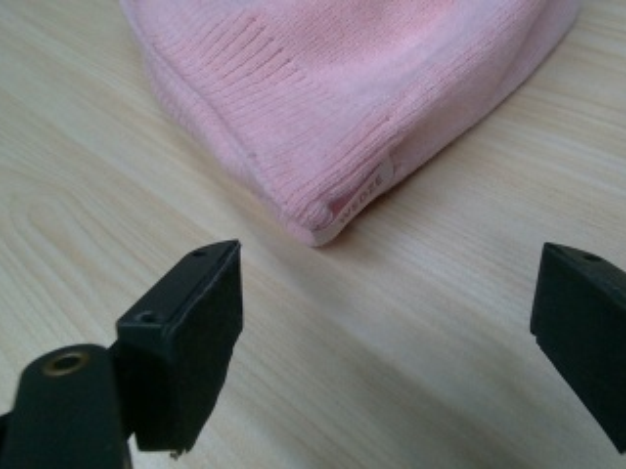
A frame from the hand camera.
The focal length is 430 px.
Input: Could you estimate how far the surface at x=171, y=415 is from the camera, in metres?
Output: 0.068 metres
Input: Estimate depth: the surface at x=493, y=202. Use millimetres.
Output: 143 millimetres
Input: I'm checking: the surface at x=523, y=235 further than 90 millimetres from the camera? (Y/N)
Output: Y
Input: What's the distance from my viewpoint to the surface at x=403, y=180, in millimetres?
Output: 156 millimetres
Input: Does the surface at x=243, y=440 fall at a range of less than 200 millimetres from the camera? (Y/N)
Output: Y
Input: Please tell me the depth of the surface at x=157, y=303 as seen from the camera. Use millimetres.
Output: 72 millimetres
